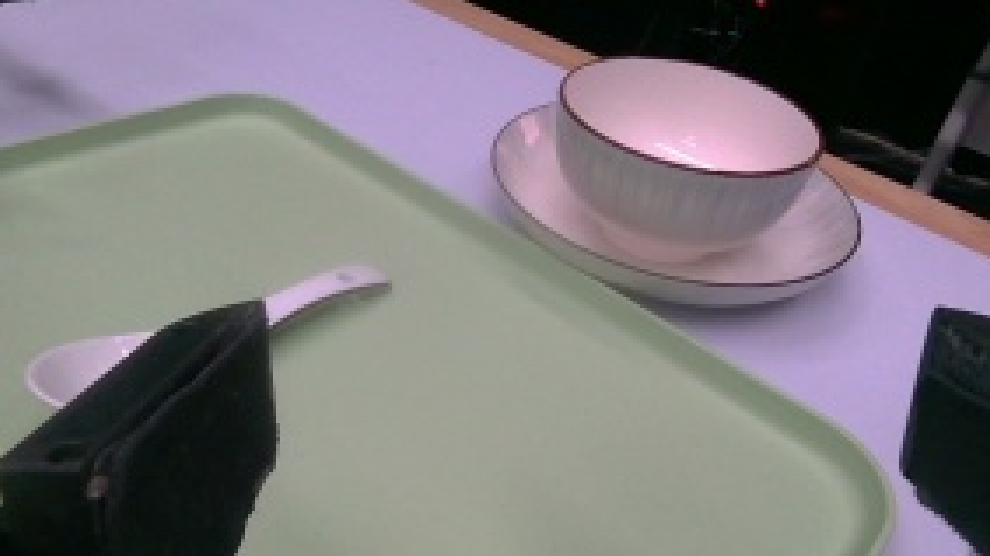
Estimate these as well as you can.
Side to side, the width of the bowl is about 0.110 m.
The distance of the bowl @ (680, 194) from the green tray @ (568, 533) is about 0.139 m.
In the depth comparison of the spoon and the bowl, the closer one is the spoon.
